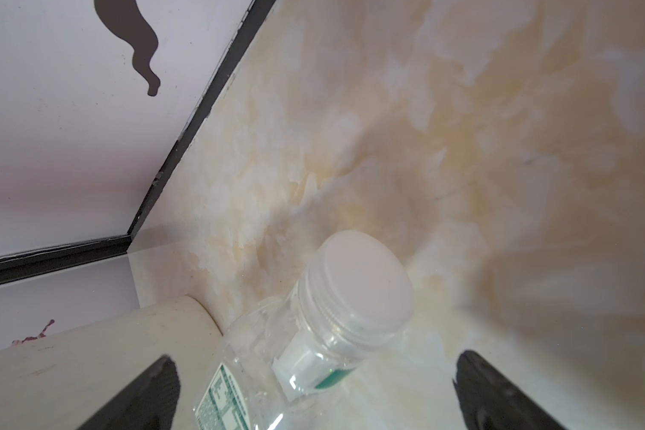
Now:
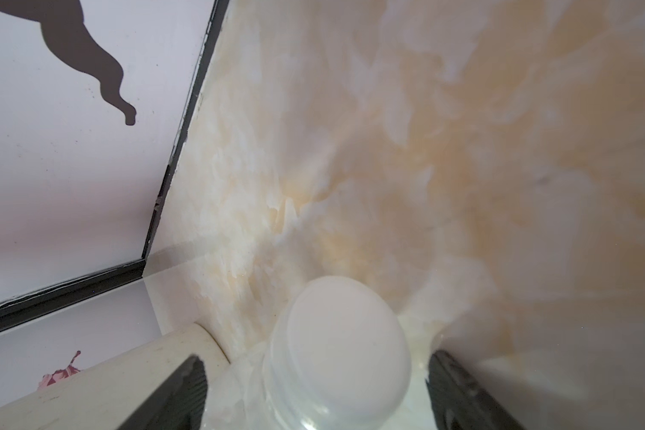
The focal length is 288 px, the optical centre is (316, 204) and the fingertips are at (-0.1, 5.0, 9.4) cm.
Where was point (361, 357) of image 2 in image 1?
[383, 287]
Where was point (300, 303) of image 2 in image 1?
[334, 246]
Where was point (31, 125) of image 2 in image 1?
[60, 81]
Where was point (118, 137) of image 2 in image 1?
[137, 105]
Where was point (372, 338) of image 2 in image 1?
[390, 276]
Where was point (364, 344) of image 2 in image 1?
[384, 279]
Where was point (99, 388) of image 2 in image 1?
[95, 342]
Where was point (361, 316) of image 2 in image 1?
[378, 260]
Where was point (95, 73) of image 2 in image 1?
[132, 42]
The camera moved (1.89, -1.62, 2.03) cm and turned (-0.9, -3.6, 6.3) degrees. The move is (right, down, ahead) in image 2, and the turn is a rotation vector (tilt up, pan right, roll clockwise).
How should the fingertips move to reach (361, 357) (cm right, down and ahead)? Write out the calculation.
Match in image 1: (383, 287)
Lens distortion: small
With the camera's turn undone = (383, 287) rotated by (0.9, 3.6, -6.3) degrees = (411, 275)
Shift in y = 275 - 357 = -82 px
Pixels from centre = 275 - 204 = 71 px
Depth = (focal length * move down - pixels from centre * move ahead) / shift = (288 * (-1.62) - 71 * 2.03) / (-82) = (-466.56 - 144.13) / (-82) = -610.69 / (-82) = 7.4 cm
Right of the camera ≈ 1.2 cm
Down from the camera ≈ 3.7 cm
Offset = (right, down, depth) - fingertips = (1.2, 3.7, 7.4) - (-0.1, 5.0, 9.4) = (1.3, -1.3, -2.0) cm
If I closed now, would that point be between the fingertips? no
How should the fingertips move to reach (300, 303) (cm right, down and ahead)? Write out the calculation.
Match in image 1: (334, 246)
Lens distortion: small
With the camera's turn undone = (334, 246) rotated by (0.9, 3.6, -6.3) degrees = (356, 238)
Shift in y = 238 - 303 = -65 px
Pixels from centre = 238 - 204 = 34 px
Depth = (focal length * move down - pixels from centre * move ahead) / shift = (288 * (-1.62) - 34 * 2.03) / (-65) = (-466.56 - 69.02) / (-65) = -535.58 / (-65) = 8.2 cm
Right of the camera = (x - centre x) * depth / focal length = (300 - 316) * 8.2 / 288 = -0.5 cm
Down from the camera = (y - centre y) * depth / focal length = (303 - 204) * 8.2 / 288 = 2.8 cm
Offset = (right, down, depth) - fingertips = (-0.5, 2.8, 8.2) - (-0.1, 5.0, 9.4) = (-0.4, -2.2, -1.2) cm
If I closed now, would that point be between the fingertips? no
